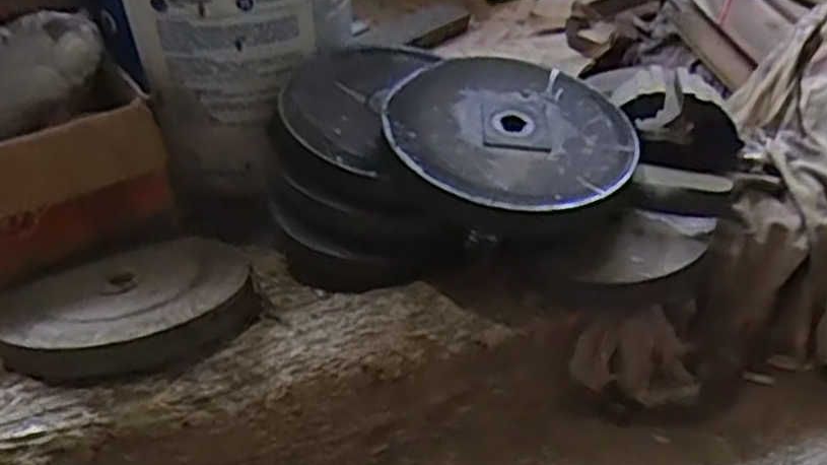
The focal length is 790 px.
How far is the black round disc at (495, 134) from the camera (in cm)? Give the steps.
Opposite edges: (381, 112), (640, 156)
Physical size ≈ 23.5 cm
Size in the image = √((640 - 381)² + (156 - 112)²) = 263 px
Depth = focal length × physical size / size in the image = 790 × 23.5 / 263 = 70.6 cm
